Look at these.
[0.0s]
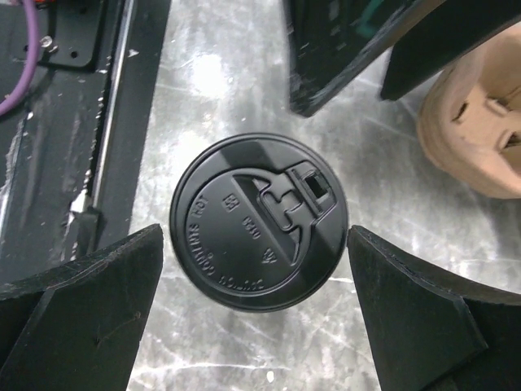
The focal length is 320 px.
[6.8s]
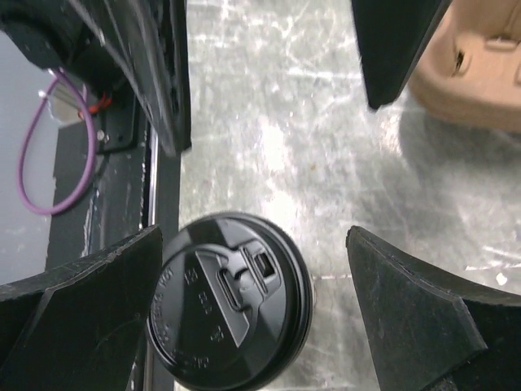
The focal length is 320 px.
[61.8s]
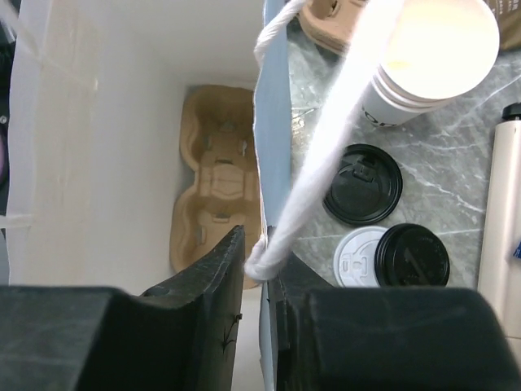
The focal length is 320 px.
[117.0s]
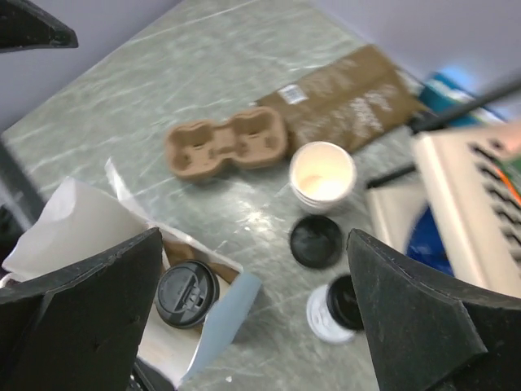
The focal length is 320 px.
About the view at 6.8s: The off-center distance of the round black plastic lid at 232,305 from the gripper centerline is 1.0 centimeters left.
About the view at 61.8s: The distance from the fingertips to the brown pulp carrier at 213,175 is 20.4 centimeters.
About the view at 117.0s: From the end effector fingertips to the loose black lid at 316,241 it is 42.0 centimeters.
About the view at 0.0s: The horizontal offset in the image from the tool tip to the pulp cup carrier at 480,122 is 17.5 centimeters right.
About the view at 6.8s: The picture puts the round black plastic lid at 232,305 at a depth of 15.0 centimeters.
